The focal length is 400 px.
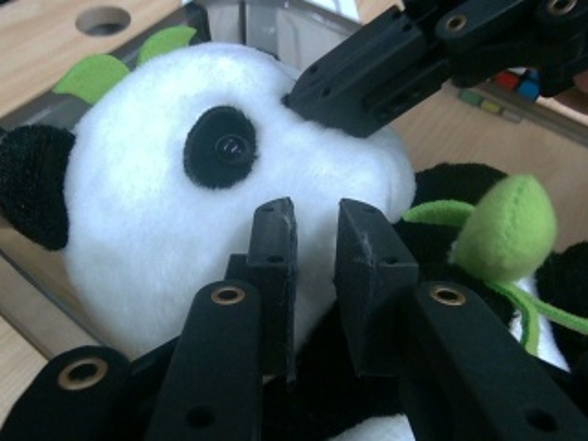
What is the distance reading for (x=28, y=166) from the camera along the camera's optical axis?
0.112 meters

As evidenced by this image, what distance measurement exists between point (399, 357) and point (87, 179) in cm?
9.6

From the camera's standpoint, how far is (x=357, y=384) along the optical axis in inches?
4.17

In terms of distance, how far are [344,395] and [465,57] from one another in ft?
0.312

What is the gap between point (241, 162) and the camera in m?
0.114

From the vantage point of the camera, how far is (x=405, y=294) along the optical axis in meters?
0.071

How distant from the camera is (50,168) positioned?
11.4 centimetres

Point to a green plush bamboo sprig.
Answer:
(504,228)

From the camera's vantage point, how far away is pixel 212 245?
10.0 cm

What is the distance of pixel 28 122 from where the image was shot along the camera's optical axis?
0.122 metres

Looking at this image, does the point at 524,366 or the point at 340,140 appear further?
the point at 340,140

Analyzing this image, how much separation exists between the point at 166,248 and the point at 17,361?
0.161m

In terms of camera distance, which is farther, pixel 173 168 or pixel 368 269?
pixel 173 168

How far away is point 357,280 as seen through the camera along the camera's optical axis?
0.260ft

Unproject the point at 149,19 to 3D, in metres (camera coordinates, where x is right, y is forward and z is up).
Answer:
(-0.137, 0.372, 0.191)

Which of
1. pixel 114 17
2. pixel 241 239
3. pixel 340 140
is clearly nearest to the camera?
pixel 241 239

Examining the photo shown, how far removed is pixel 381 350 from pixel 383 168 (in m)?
0.064

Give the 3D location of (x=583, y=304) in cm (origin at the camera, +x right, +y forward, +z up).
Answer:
(10.6, 14.9, -3.1)
